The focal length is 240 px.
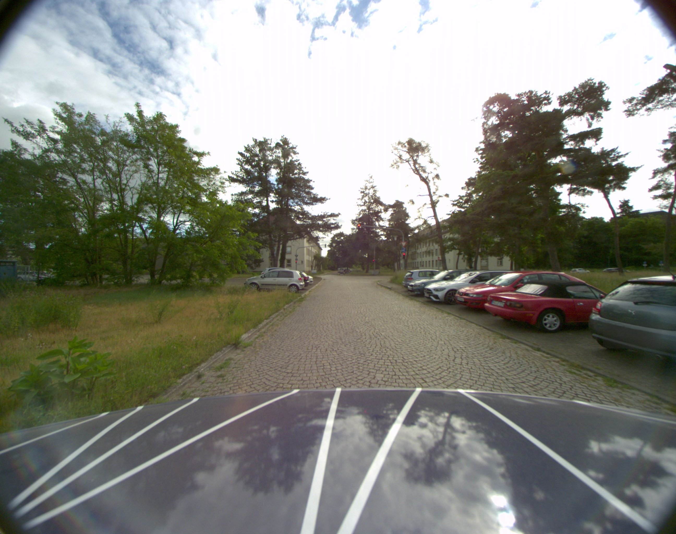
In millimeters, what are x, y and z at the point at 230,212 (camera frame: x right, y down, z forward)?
(-5610, -2932, 12233)

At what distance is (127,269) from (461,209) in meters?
42.4

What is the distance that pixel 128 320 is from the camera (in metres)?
7.01

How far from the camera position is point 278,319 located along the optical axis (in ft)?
26.7

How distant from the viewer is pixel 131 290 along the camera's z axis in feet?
40.7

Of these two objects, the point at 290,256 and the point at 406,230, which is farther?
the point at 290,256

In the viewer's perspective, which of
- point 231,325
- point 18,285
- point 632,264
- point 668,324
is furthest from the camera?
point 632,264

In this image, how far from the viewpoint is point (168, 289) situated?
12.5 metres

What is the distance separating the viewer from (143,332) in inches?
242

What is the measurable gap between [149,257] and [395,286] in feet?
57.1

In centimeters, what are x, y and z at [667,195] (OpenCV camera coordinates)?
(5099, -1153, 3691)

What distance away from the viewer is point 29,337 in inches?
209

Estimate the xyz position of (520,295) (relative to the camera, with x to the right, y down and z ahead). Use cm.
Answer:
(515, 73, 676)

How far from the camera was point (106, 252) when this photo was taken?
14498 millimetres

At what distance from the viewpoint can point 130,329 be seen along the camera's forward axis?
6.38 metres

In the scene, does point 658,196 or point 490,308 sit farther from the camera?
point 658,196

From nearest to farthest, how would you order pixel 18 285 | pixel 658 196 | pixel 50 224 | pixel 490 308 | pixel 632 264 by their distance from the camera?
pixel 490 308
pixel 18 285
pixel 50 224
pixel 658 196
pixel 632 264

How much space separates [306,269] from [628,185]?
190 ft

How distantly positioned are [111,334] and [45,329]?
1.25 metres

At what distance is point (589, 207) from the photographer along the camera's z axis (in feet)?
261

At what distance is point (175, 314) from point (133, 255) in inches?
406

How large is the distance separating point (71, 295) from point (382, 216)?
192 ft

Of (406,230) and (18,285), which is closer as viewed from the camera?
(18,285)
